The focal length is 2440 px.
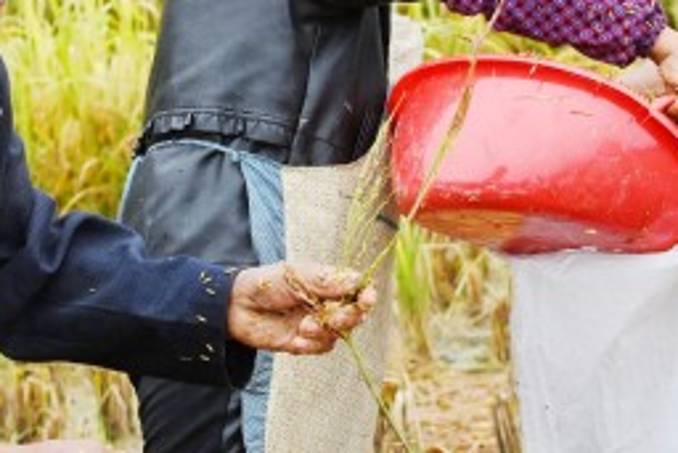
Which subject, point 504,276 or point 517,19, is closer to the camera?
point 517,19

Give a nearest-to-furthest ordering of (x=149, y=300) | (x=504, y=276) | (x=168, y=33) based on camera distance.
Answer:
(x=149, y=300) → (x=168, y=33) → (x=504, y=276)

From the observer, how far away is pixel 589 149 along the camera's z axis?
2.96 meters

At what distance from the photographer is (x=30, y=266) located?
2675 millimetres

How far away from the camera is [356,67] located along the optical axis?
3.16 m

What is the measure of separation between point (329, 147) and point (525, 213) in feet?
0.95

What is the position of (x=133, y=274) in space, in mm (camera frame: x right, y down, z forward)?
(-225, 52, 2699)

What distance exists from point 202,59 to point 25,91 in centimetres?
346

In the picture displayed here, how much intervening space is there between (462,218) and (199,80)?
0.38m

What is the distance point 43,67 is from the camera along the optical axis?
6.65m

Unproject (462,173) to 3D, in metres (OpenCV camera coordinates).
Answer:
(0.15, -0.06, 2.99)

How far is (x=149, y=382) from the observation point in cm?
326

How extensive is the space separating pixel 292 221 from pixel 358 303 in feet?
1.64

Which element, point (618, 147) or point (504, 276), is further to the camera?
point (504, 276)

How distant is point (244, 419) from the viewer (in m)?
3.10

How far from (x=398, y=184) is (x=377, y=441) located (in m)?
2.03

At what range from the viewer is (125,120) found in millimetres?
6523

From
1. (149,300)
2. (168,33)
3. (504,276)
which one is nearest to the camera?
(149,300)

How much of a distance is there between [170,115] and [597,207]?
0.57 metres

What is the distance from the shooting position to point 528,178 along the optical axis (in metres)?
2.96

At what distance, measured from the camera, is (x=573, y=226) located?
3055 mm

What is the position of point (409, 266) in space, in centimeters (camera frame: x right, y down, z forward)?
(17, 10, 588)
